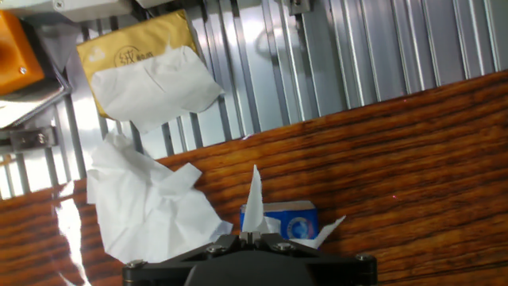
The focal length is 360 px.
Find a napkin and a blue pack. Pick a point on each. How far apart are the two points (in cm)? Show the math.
Napkin: at (159, 219), depth ≈ 44.2 cm
Blue pack: at (295, 214), depth ≈ 42.4 cm
Offset across the image ≈ 16.6 cm
Depth offset = 44.2 - 42.4 = 1.8 cm
Total distance = √(offset across the image² + depth offset²) = √(16.6² + 1.8²) = 16.7 cm
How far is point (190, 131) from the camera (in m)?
0.473
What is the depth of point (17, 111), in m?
0.460
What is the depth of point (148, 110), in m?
0.433
